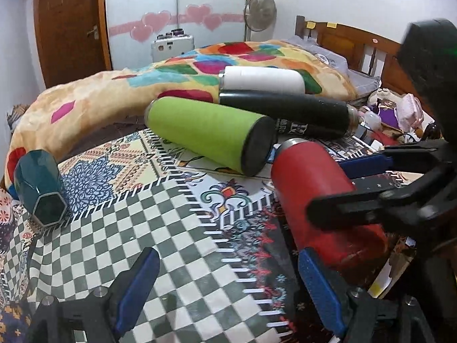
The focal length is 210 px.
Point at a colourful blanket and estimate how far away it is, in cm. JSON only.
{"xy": [70, 111], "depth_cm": 39.4}
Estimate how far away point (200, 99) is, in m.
0.53
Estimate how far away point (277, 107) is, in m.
0.25
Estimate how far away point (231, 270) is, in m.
0.15
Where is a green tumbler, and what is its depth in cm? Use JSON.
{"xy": [237, 138], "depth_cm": 18.1}
